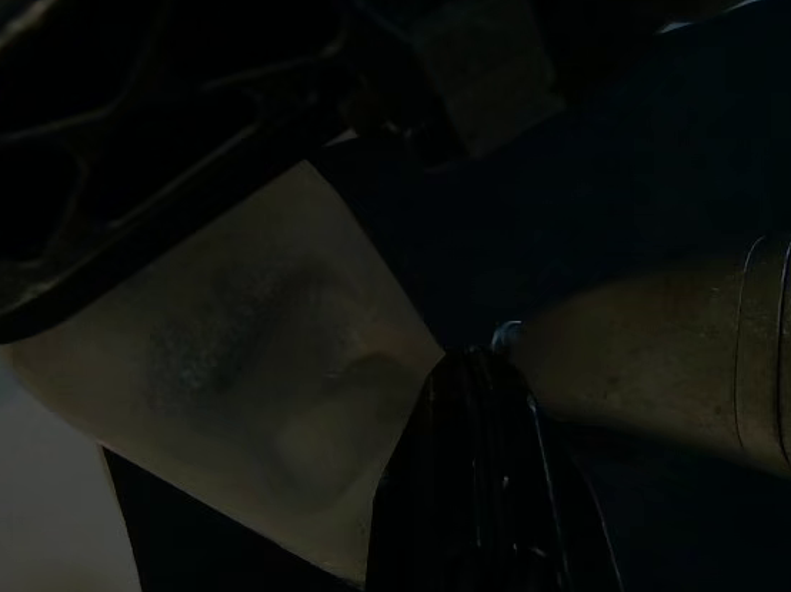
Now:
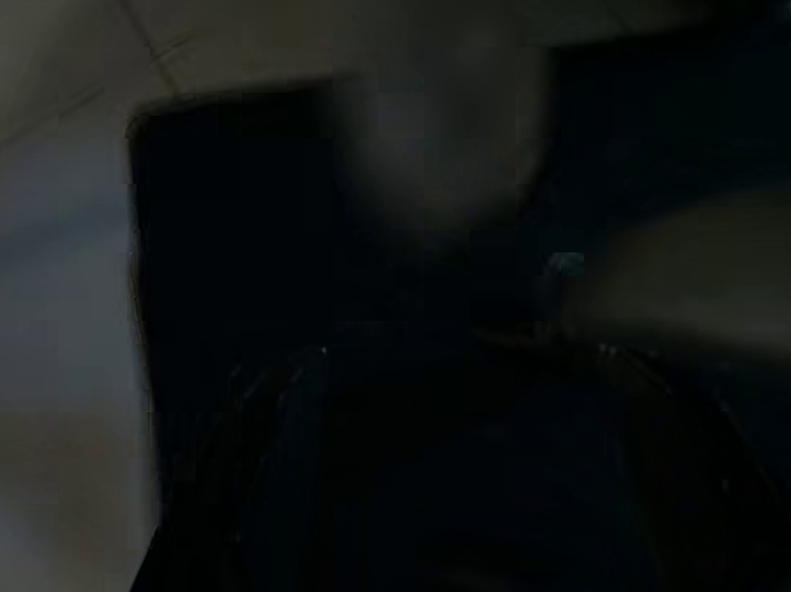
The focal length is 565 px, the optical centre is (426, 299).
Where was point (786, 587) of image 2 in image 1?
on the gripper
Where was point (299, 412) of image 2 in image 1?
on the gripper
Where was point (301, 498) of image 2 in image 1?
on the gripper
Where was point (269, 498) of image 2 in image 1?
on the gripper
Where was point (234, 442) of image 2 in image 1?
on the gripper
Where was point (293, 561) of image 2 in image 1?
on the gripper
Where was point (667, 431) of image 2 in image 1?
on the gripper
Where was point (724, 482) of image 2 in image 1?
on the gripper
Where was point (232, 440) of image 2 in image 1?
on the gripper
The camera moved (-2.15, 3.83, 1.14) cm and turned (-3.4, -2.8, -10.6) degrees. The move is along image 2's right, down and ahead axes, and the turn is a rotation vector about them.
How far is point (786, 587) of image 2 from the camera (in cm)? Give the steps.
Match in image 1: it moves with the camera, so can't triangulate
Depth ≈ 6.2 cm
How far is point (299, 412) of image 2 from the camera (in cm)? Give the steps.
Match in image 1: it moves with the camera, so can't triangulate
Depth ≈ 8.9 cm
